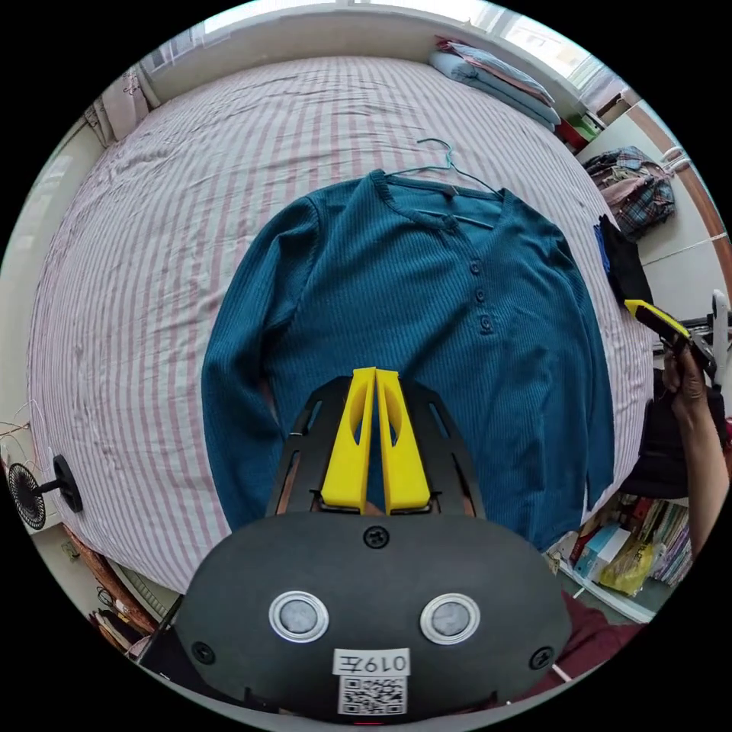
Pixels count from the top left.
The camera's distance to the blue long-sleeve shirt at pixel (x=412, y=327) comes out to two hundred seventy-two millimetres.
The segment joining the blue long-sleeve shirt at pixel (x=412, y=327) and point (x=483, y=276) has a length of one hundred forty-nine millimetres.
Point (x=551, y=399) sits two hundred ninety-eight millimetres from the camera.
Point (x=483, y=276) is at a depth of two hundred eighty-four millimetres.
